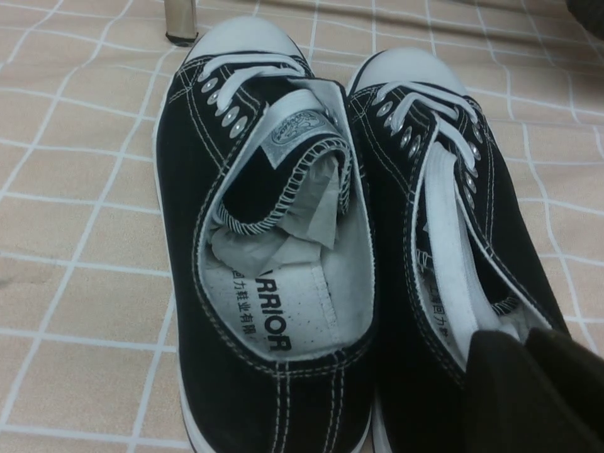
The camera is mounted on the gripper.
[request] How far away from the viewer does the shoes near x=270, y=220 sit? Tell me briefly.
[reply] It's 21.3 cm away.
[request] how far away is point x=107, y=134 from the camera in this shot
Tell me briefly.
[reply] Estimated at 32.5 cm.
[request] Give me the range from the camera to point x=101, y=173. Tell me briefly.
[reply] About 30.2 cm from the camera.
[request] depth from camera for point x=56, y=299
Tell me briefly.
[reply] Around 24.4 cm.
